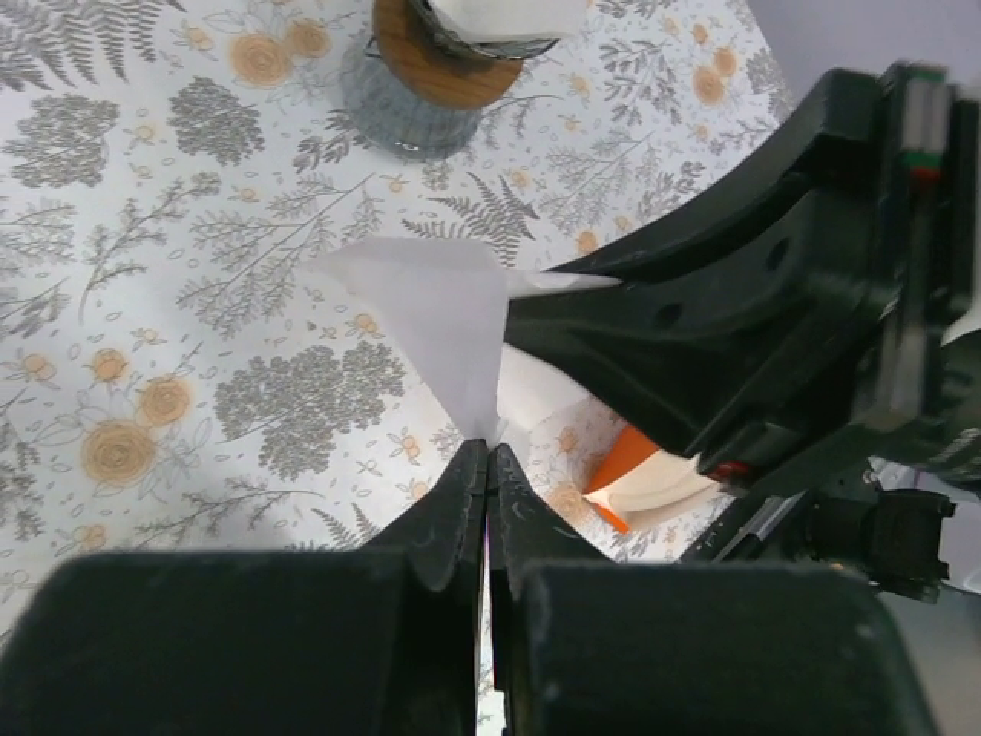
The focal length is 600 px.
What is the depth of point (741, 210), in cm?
13.5
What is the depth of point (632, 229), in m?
0.547
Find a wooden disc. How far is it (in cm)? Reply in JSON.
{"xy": [454, 83], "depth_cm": 36.8}
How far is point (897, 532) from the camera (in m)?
0.505
